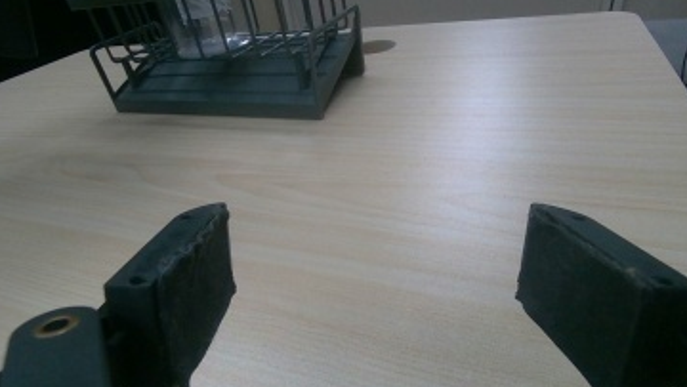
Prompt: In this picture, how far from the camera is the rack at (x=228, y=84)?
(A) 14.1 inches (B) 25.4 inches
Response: A

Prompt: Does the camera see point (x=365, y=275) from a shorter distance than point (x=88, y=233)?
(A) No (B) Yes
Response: B

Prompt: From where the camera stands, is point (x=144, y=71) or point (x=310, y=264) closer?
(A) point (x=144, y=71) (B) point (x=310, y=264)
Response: B

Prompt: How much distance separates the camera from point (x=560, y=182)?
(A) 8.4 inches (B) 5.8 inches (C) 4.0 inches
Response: A

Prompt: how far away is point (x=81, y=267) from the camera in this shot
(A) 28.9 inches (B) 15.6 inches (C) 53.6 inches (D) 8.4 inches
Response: D

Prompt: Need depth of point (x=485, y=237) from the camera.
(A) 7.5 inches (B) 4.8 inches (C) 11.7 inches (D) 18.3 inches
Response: A

